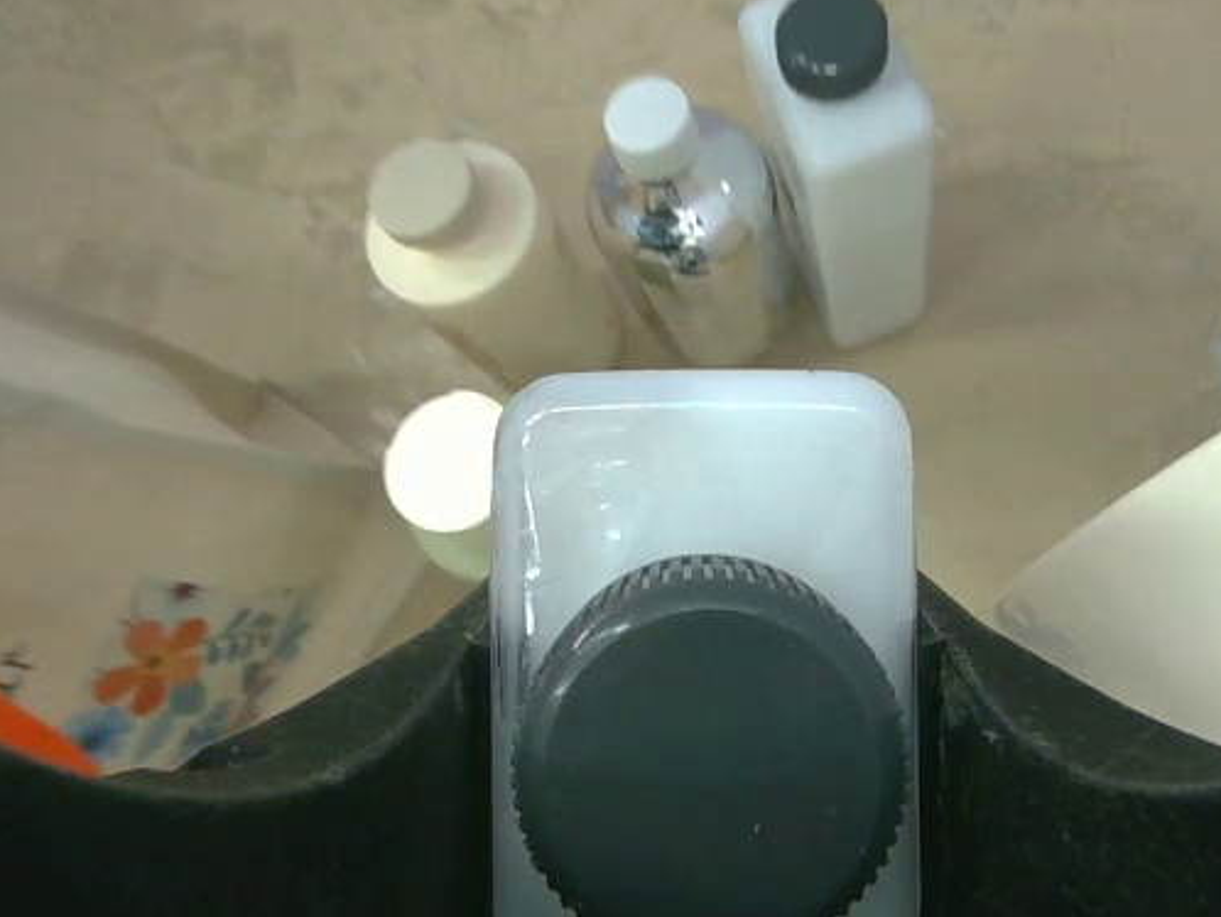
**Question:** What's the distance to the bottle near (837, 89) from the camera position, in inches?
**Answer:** 11.8 in

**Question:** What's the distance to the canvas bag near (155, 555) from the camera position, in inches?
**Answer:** 11.7 in

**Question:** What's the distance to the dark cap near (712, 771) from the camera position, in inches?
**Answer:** 3.3 in

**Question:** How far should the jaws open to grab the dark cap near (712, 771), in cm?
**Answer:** 3.6 cm

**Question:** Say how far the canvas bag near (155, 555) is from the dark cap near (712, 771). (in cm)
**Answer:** 27.6 cm

